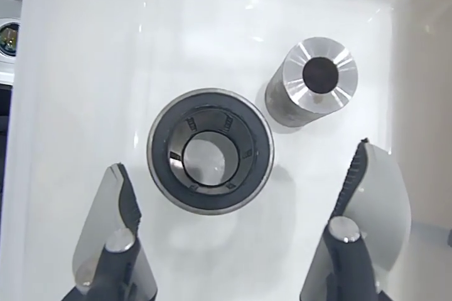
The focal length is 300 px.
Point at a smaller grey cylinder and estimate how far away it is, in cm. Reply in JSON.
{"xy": [314, 81], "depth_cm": 14.4}
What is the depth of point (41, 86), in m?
0.101
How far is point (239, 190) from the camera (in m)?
0.120
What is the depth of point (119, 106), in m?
0.180
